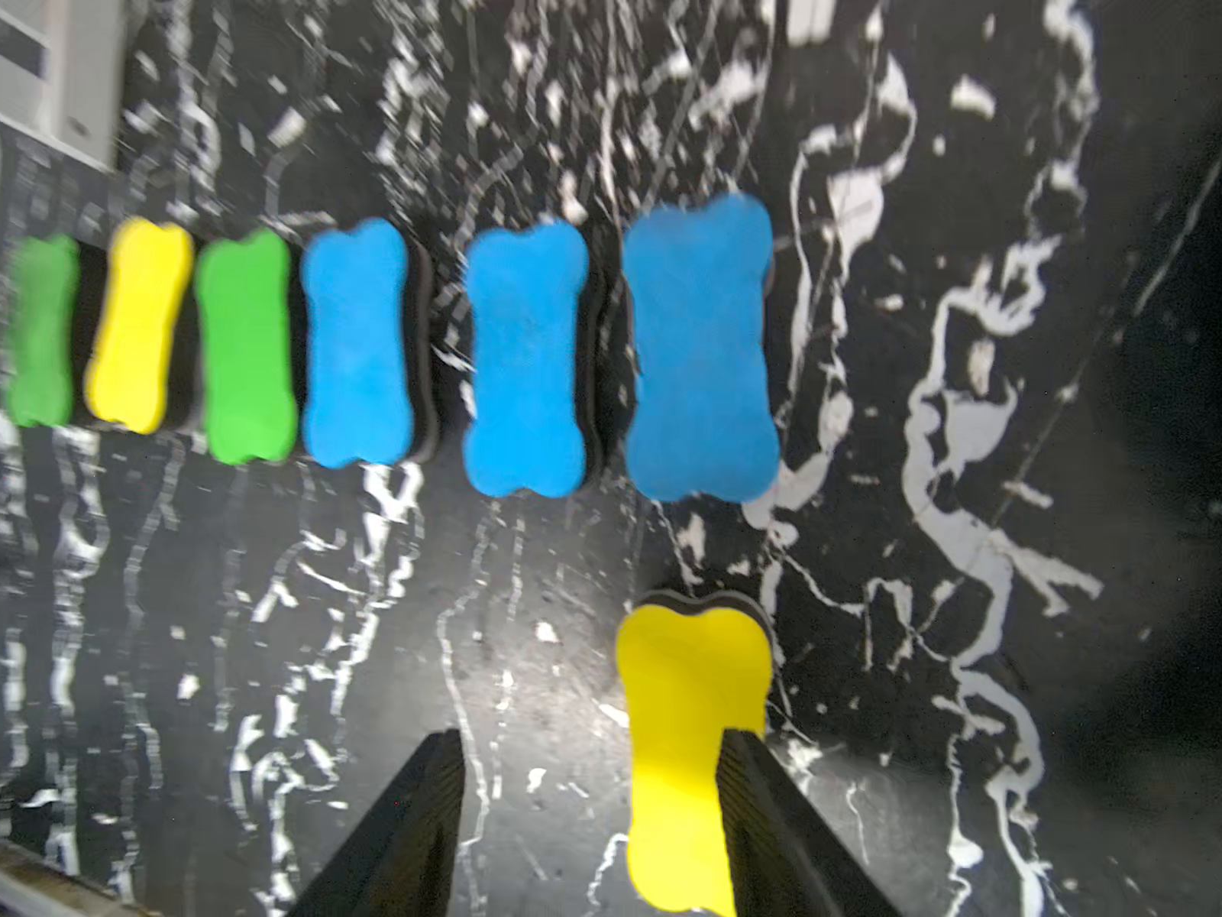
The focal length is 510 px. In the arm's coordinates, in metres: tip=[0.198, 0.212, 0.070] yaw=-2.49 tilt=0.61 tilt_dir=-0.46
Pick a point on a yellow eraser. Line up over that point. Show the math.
Yellow eraser: at (148, 250)
Spot straight below the gripper: (640, 685)
Gap right in the image: about -0.186 m
Gap up in the image: about 0.132 m
Image right, in the arm's axes = (cos(yaw), sin(yaw)) = (cos(-2.49), sin(-2.49)) = (-0.795, -0.606)
Image up, in the arm's axes = (-sin(yaw), cos(yaw)) = (0.606, -0.795)
Move = gap right * image right + gap up * image up = -0.186 * (-0.795, -0.606) + 0.132 * (0.606, -0.795) = (0.228, 0.008) m
Target = tip + move = (0.198, 0.212) + (0.228, 0.008) = (0.426, 0.220) m
Length of the move = sqrt(0.228^2 + 0.008^2) = 0.228 m
Lined up before the move (within 0.02 m)? 0.228 >= 0.02, so no
